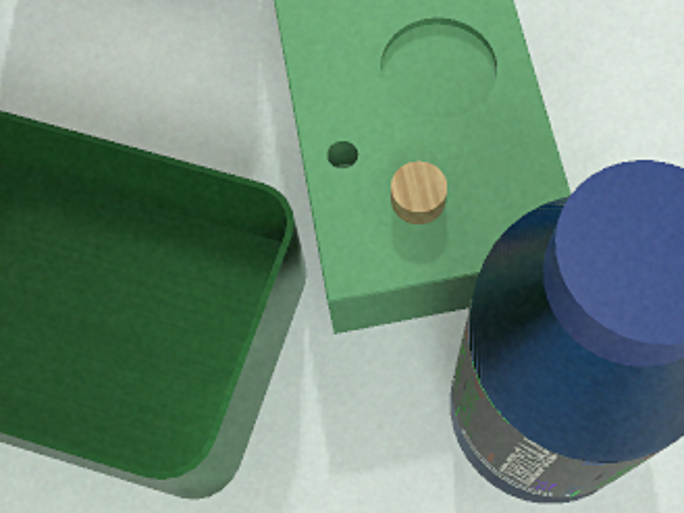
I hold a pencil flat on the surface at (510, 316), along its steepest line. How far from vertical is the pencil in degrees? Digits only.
28

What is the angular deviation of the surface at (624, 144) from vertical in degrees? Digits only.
90

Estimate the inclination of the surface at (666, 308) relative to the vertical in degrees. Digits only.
90

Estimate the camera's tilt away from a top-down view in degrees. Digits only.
21

